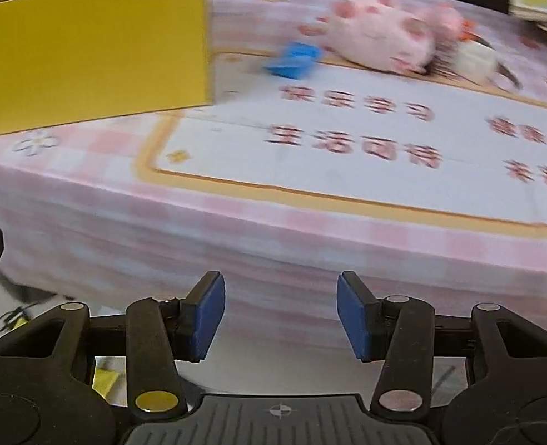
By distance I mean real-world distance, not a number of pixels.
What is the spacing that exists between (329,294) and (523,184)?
0.609 ft

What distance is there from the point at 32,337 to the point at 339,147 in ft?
0.90

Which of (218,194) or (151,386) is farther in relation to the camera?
(218,194)

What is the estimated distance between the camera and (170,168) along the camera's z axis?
29.1cm

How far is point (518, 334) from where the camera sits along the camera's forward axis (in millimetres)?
77

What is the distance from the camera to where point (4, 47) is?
25.0 centimetres

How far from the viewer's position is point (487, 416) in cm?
5.2

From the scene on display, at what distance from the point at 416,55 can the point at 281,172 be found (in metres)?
0.20

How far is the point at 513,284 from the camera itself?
25.2cm

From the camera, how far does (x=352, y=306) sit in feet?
0.37

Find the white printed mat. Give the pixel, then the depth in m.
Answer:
(404, 157), 0.313 m

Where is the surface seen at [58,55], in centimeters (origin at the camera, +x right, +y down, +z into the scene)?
(-16.7, -12.4, 27.0)

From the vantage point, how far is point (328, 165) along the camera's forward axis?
0.989 ft

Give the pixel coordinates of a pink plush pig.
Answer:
(384, 37)

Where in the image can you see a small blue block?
(293, 60)

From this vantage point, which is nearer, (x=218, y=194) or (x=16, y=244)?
(x=218, y=194)

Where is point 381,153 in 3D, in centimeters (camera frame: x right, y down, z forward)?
(8.4, -5.3, 31.4)

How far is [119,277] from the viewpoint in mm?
342

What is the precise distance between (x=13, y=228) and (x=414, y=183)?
35.3 cm

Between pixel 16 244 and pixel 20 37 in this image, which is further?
pixel 16 244
